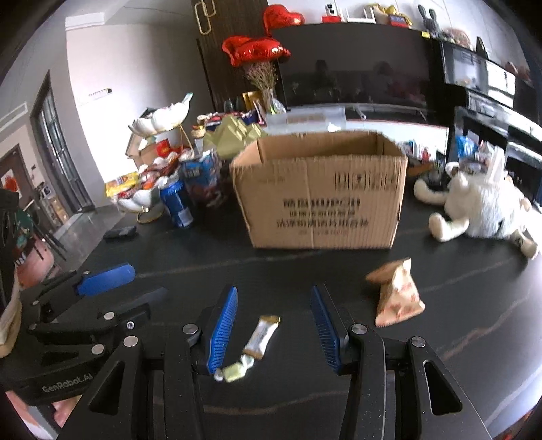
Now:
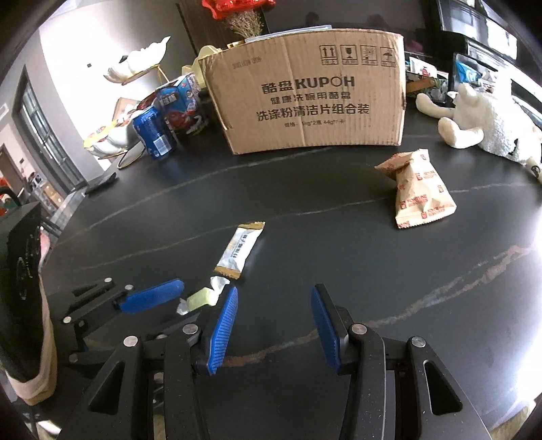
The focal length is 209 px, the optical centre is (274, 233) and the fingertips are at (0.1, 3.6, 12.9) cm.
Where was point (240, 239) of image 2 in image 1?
[262, 330]
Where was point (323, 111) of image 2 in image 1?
[331, 224]
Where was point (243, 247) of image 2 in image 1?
[265, 337]
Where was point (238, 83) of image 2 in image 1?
[263, 195]
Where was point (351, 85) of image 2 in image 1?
[357, 205]
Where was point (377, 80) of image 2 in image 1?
[379, 201]
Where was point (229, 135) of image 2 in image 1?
[252, 233]
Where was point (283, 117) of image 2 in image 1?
[298, 227]
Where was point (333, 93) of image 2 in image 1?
[341, 211]
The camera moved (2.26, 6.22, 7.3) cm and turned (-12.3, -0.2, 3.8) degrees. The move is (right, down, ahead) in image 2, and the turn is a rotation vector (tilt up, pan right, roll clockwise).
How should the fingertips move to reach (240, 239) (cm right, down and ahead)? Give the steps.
Same point in image 1: (262, 330)
Lens distortion: too large to triangulate
Estimated depth ≈ 18.0 cm
Right of the camera = (x - centre x) × depth / focal length = (240 - 274) × 18.0 / 209 = -2.9 cm
Down from the camera = (y - centre y) × depth / focal length = (239 - 233) × 18.0 / 209 = 0.5 cm
Offset = (right, down, depth) - fingertips = (-2.9, 0.5, 18.0) - (0.1, 3.6, 12.9) = (-3.0, -3.1, 5.1) cm
Between the fingers? no
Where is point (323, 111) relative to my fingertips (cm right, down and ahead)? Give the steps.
Same point in image 1: (331, 224)
Lens distortion: too large to triangulate
Estimated depth ≈ 20.8 cm
Right of the camera ≈ 5.7 cm
Down from the camera ≈ -14.1 cm
Offset = (right, down, depth) - fingertips = (5.7, -14.1, 20.8) - (0.1, 3.6, 12.9) = (5.6, -17.7, 7.9) cm
Between the fingers? no
